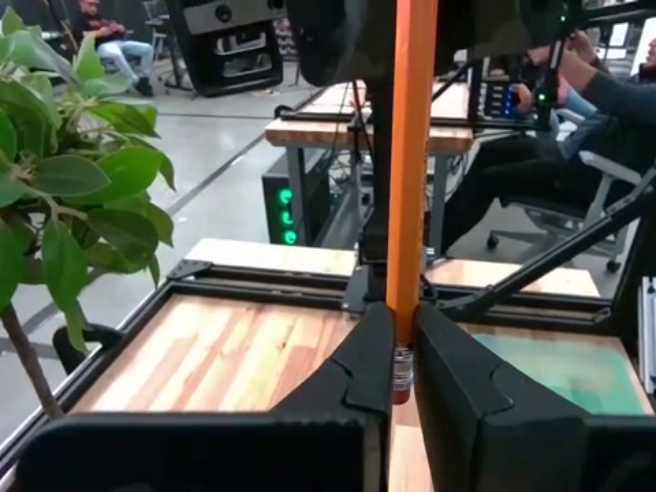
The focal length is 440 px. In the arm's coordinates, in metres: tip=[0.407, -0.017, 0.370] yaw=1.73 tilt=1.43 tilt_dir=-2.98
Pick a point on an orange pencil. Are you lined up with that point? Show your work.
Orange pencil: at (410, 163)
Going straight down, the gripper lands at: (410, 326)
Offset right in the image ≈ -0.001 m
Offset up in the image ≈ 0.000 m
Image right, in the arm's axes = (cos(yaw), sin(yaw)) = (cos(1.73), sin(1.73)) = (-0.159, 0.987)
Image up, in the arm's axes = (-sin(yaw), cos(yaw)) = (-0.987, -0.159)
Move = offset right × image right + offset up × image up = -0.001 × (-0.159, 0.987) + 0.000 × (-0.987, -0.159) = (0.000, -0.001) m
Goal = tip + move = (0.407, -0.017) + (0.000, -0.001) = (0.407, -0.018) m
Distance to move = √(0.000² + (-0.001)²) = 0.001 m
Lined up (within 0.02 m)? 0.001 < 0.02, so yes
